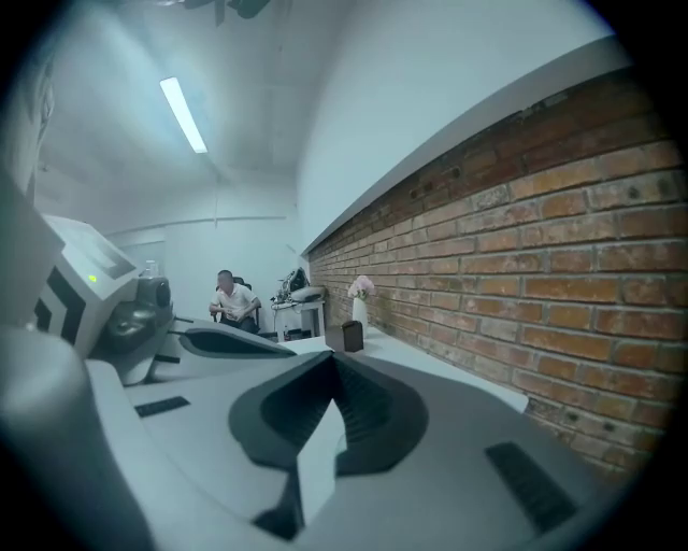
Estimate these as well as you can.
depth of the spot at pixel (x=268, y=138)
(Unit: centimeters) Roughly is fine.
approximately 183 cm

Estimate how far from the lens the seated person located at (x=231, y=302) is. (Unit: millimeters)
approximately 1777 mm

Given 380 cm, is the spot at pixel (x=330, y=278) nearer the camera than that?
yes

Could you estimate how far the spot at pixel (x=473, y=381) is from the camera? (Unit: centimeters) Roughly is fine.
approximately 34 cm

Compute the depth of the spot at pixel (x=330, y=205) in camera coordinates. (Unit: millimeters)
approximately 1077 mm

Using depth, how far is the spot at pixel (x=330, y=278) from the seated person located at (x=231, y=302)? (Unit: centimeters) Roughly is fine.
approximately 128 cm

